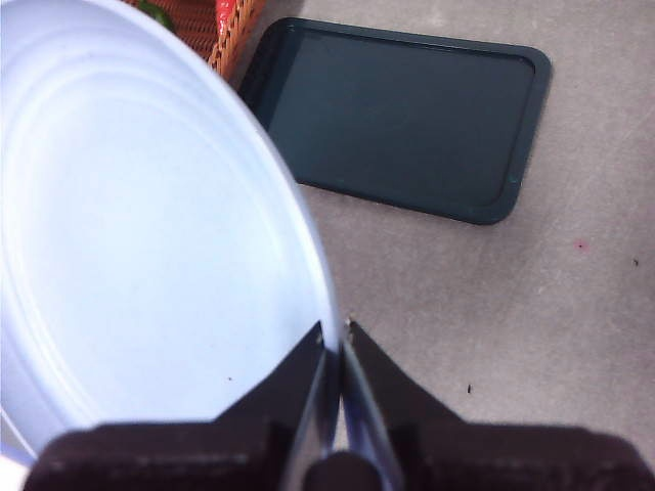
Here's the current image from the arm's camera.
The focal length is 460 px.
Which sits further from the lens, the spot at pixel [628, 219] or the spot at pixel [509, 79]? The spot at pixel [509, 79].
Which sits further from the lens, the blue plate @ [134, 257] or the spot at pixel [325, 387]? The blue plate @ [134, 257].
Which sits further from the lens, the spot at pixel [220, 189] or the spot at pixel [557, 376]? The spot at pixel [557, 376].
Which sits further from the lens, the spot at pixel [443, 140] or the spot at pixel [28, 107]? The spot at pixel [443, 140].
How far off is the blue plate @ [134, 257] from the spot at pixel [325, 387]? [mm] ~100 mm.
